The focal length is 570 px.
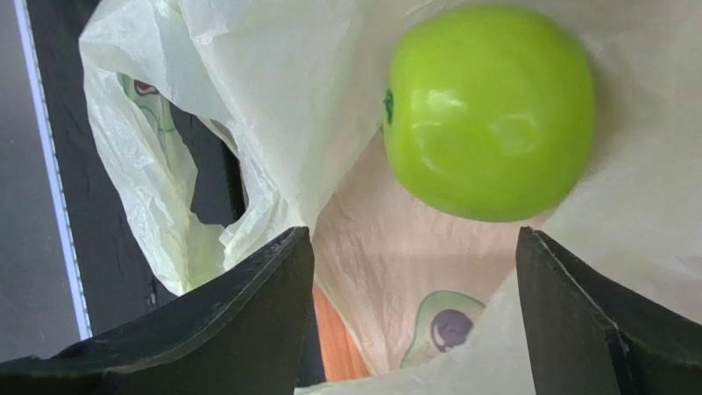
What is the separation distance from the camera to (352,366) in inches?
11.90

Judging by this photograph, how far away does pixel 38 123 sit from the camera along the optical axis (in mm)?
359

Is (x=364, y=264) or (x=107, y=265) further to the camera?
(x=107, y=265)

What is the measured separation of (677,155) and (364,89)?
128 millimetres

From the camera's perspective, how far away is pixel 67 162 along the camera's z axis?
353mm

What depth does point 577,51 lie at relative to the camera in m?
0.184

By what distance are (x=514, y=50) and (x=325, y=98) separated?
0.069 meters

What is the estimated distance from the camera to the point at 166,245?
26.2 centimetres

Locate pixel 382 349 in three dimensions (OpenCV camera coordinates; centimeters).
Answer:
(1.7, 7.8, 29.2)

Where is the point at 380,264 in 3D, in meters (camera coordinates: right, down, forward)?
(0.016, 0.033, 0.284)

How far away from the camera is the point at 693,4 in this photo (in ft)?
0.603

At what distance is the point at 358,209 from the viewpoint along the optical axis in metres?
0.284

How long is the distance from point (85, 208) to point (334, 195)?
16.3cm

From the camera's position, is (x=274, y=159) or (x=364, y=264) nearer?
(x=274, y=159)

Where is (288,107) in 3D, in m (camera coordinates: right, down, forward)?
(-0.021, -0.032, 0.201)

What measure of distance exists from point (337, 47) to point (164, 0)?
0.208 feet

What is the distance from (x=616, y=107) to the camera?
214 mm

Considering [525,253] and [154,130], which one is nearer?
[525,253]

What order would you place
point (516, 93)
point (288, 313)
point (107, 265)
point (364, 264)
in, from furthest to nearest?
point (107, 265), point (364, 264), point (516, 93), point (288, 313)

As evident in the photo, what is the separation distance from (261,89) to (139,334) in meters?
0.124

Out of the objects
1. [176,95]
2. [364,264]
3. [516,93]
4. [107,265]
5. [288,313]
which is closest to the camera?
[288,313]

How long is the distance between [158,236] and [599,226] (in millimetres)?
191

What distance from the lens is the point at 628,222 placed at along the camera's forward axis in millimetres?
223
